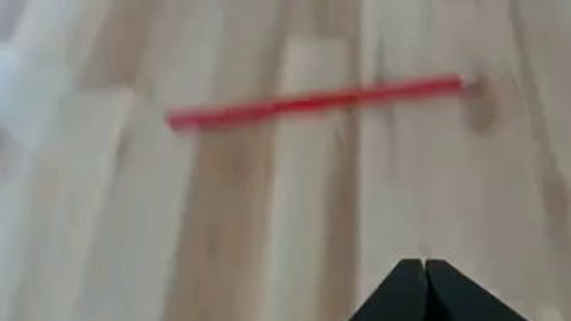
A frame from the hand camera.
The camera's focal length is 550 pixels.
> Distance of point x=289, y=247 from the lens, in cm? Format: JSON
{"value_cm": 26.0}
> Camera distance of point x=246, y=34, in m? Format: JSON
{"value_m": 0.348}
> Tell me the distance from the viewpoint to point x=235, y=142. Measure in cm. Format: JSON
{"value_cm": 30.2}
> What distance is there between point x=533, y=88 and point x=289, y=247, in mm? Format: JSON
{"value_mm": 156}
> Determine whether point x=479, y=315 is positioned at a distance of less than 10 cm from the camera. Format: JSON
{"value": true}
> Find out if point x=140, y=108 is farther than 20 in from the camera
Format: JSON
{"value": false}
